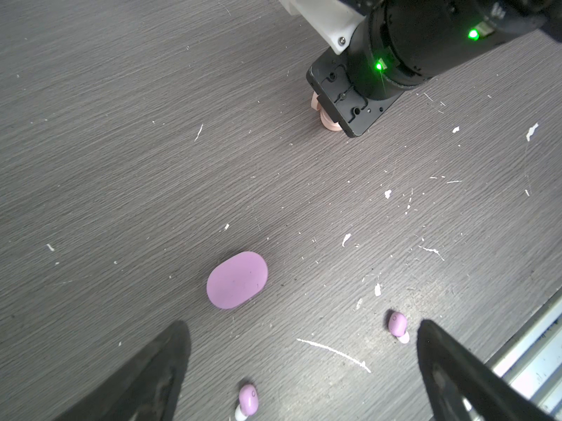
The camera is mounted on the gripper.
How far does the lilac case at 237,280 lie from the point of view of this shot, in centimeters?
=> 23.2 centimeters.
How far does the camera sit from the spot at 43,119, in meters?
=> 0.302 meters.
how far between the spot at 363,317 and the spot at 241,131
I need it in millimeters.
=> 246 millimeters.
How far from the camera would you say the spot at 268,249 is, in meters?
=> 0.263 meters.
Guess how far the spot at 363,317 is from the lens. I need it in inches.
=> 9.7 inches.
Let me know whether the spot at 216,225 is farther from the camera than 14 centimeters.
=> Yes.
